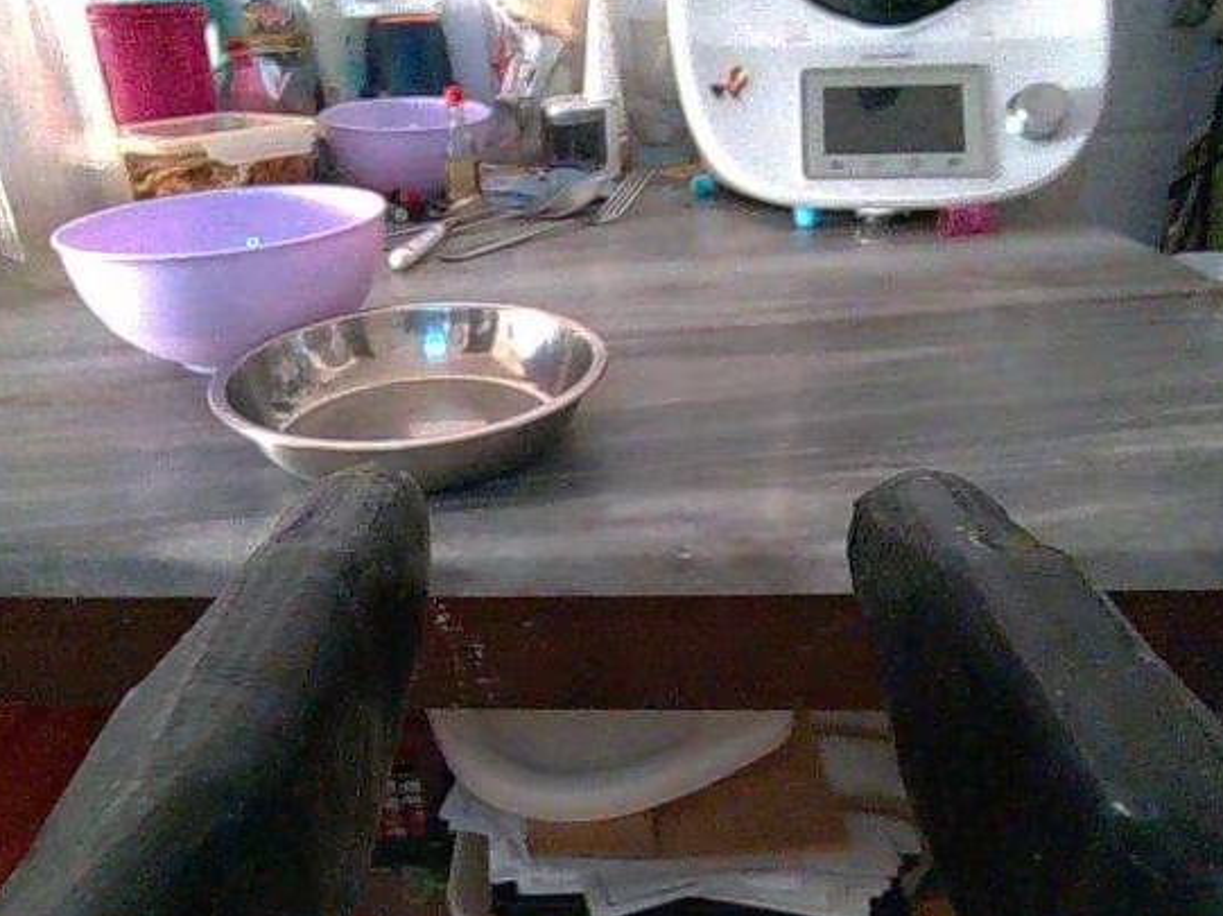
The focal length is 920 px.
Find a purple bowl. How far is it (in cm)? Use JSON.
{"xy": [193, 277], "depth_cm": 35.6}
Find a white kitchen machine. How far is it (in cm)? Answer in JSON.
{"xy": [866, 68], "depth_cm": 62.6}
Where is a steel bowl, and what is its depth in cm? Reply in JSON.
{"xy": [448, 392], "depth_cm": 36.1}
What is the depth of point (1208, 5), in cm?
73.8
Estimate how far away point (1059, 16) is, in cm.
61.7
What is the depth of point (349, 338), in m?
0.369
